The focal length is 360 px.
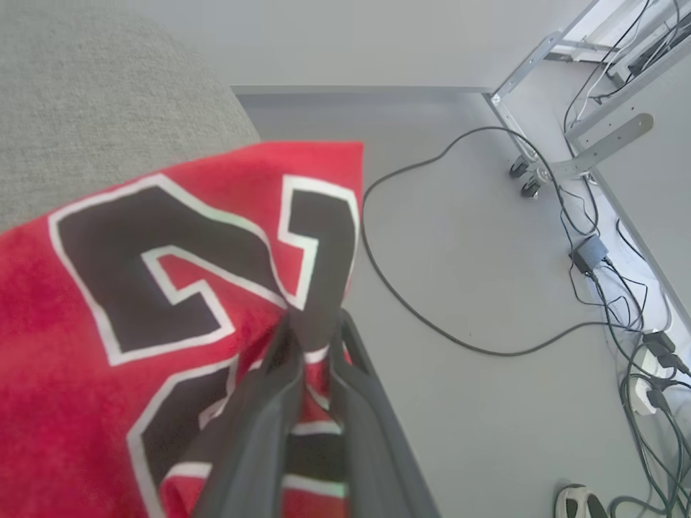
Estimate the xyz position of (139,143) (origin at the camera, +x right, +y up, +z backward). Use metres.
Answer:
(-0.128, 0.072, -0.209)

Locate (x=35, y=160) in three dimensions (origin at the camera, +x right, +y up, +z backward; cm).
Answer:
(-16.5, 5.3, -17.2)

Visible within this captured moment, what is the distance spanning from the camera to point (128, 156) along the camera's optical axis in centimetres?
20.1

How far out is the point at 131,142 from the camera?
20.7cm

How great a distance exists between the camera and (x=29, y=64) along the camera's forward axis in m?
0.201

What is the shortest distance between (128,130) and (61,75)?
60 millimetres

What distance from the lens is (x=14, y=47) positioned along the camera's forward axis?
0.202 meters

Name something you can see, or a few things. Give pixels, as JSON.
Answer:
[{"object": "power strip", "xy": [646, 374]}]

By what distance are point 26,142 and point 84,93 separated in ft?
0.185

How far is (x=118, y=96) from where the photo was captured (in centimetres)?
22.1

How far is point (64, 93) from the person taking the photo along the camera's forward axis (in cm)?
20.3

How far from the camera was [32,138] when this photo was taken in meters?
0.177

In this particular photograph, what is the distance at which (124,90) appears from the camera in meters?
0.226
